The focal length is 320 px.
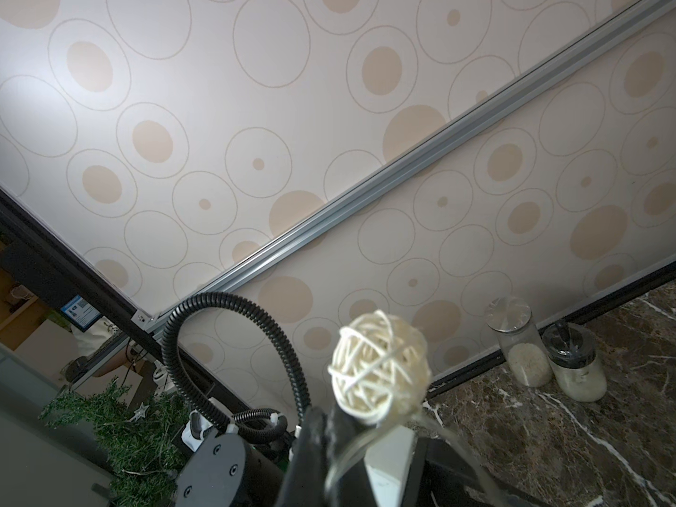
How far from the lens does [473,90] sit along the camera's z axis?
0.474 m

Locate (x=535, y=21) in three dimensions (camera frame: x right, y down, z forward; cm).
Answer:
(27.5, -30.2, 44.2)

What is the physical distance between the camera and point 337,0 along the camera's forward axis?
1.332 feet

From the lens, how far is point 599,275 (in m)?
0.657

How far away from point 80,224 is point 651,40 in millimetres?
920

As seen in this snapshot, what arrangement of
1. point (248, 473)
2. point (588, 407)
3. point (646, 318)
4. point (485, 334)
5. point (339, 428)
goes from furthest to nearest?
point (485, 334), point (646, 318), point (588, 407), point (248, 473), point (339, 428)

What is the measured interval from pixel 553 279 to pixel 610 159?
223 mm

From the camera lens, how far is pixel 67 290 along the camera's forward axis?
0.680 meters

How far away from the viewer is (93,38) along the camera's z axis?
1.302 ft

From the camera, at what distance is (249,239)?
1.793 ft

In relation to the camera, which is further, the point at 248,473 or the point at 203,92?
the point at 203,92

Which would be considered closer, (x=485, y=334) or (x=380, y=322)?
(x=380, y=322)

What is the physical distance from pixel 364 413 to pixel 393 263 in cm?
52.3

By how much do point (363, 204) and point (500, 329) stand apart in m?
0.287

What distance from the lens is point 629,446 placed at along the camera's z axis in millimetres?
464

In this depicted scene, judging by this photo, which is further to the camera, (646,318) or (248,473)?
(646,318)

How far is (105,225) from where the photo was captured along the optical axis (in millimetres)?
513

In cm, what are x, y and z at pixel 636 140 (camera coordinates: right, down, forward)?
(49.4, -17.5, 53.7)

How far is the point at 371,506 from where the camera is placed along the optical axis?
63 millimetres

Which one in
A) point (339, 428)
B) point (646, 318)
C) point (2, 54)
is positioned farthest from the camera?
point (646, 318)

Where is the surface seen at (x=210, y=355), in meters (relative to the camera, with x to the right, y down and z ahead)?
(-0.268, 0.197, 0.661)

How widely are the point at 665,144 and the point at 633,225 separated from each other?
0.454 feet

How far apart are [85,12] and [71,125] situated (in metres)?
0.144
